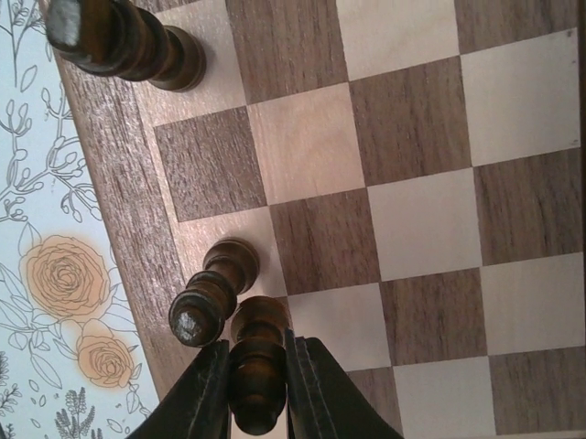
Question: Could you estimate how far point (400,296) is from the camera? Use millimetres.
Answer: 127 mm

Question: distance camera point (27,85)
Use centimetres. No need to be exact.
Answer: 14 cm

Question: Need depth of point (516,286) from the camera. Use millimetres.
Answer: 125 mm

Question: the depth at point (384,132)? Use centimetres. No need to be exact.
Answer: 12 cm

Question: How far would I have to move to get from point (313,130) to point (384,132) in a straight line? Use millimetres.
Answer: 20 mm

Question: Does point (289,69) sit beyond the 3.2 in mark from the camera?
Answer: yes

